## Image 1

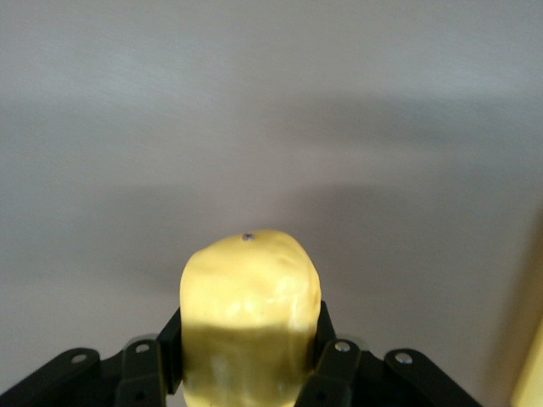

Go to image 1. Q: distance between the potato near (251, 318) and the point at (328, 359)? The vector from the potato near (251, 318) to the point at (328, 359) has a length of 3.0 centimeters.
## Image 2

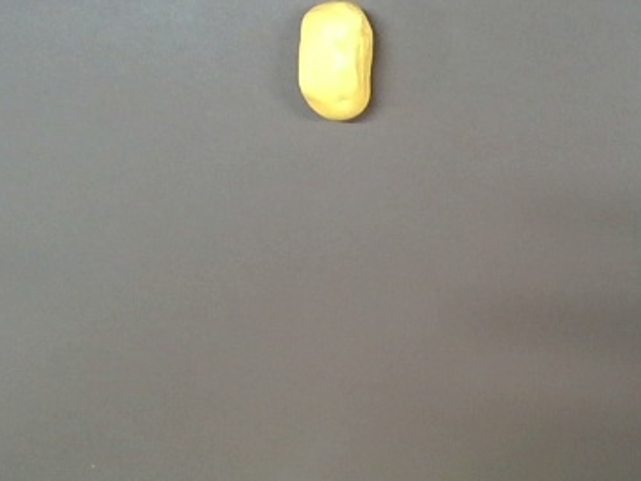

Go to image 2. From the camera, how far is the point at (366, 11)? Looking through the camera, the point at (366, 11) is about 59.1 centimeters away.
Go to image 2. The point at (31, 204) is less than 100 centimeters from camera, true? Yes
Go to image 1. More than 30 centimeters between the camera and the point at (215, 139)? No
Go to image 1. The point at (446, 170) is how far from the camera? The distance between the lens and the point at (446, 170) is 24.6 centimeters.
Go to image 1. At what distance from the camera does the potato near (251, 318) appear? From where the picture was taken, the potato near (251, 318) is about 11.9 centimeters away.
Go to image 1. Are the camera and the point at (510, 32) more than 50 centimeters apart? No
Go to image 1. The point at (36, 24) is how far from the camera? The point at (36, 24) has a depth from the camera of 22.4 centimeters.
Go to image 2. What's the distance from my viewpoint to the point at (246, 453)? The camera depth at the point at (246, 453) is 70.5 centimeters.
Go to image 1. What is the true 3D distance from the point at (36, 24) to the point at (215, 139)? The straight-line distance between the point at (36, 24) and the point at (215, 139) is 14.2 centimeters.
